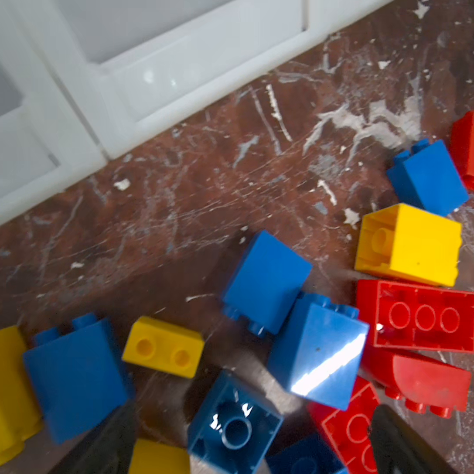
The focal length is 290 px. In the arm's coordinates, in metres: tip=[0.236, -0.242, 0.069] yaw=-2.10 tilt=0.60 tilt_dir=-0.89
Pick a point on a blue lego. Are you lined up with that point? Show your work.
Blue lego: pixel (237, 421)
Going straight down, the gripper lands at: (230, 378)
Error right in the image ≈ 0.004 m
Error up in the image ≈ -0.020 m
Image right, in the arm's axes = (cos(yaw), sin(yaw)) = (cos(-2.10), sin(-2.10)) = (-0.505, -0.863)
Image up, in the arm's axes = (-sin(yaw), cos(yaw)) = (0.863, -0.505)
Move = error right · image right + error up · image up = 0.004 · (-0.505, -0.863) + (-0.020) · (0.863, -0.505) = (-0.019, 0.007) m
Goal = tip + move = (0.236, -0.242) + (-0.019, 0.007) = (0.217, -0.235) m
Length of the move = √((-0.019)² + 0.007²) = 0.02025 m
Lined up (within 0.02 m)? 0.02025 ≥ 0.02, so no
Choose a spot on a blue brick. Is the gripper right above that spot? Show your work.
Blue brick: pixel (319, 343)
Going straight down, the gripper lands at: (230, 378)
Error right in the image ≈ 0.038 m
Error up in the image ≈ 0.016 m
Image right, in the arm's axes = (cos(yaw), sin(yaw)) = (cos(-2.10), sin(-2.10)) = (-0.505, -0.863)
Image up, in the arm's axes = (-sin(yaw), cos(yaw)) = (0.863, -0.505)
Move = error right · image right + error up · image up = 0.038 · (-0.505, -0.863) + 0.016 · (0.863, -0.505) = (-0.005, -0.041) m
Goal = tip + move = (0.236, -0.242) + (-0.005, -0.041) = (0.231, -0.283) m
Length of the move = √((-0.005)² + (-0.041)²) = 0.041 m
Lined up (within 0.02 m)? 0.041 ≥ 0.02, so no
